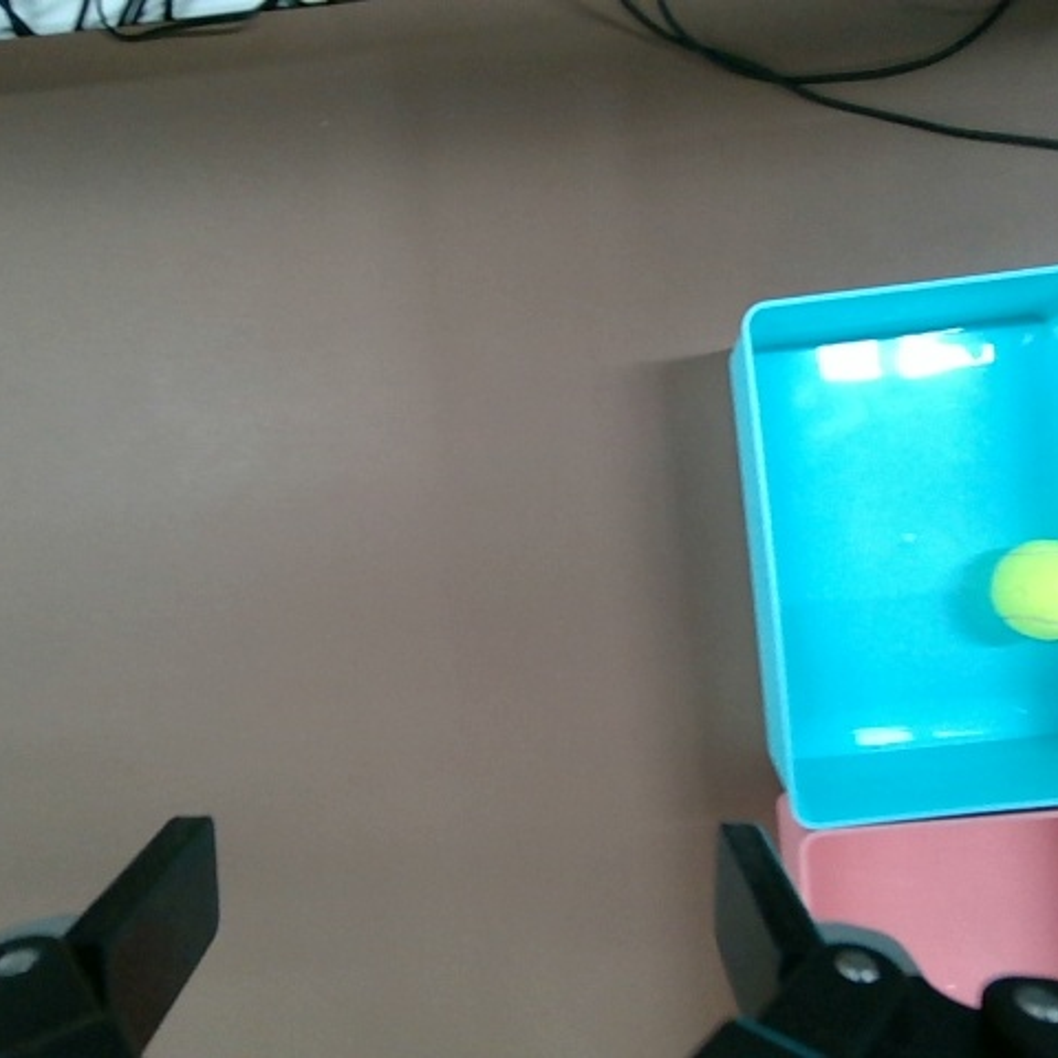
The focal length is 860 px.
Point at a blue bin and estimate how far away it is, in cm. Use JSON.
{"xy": [937, 424], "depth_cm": 58.8}
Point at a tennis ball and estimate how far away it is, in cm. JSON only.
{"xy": [1045, 585], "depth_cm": 54.3}
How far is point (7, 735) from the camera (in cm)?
63.1
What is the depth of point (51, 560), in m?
0.625
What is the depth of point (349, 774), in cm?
61.9
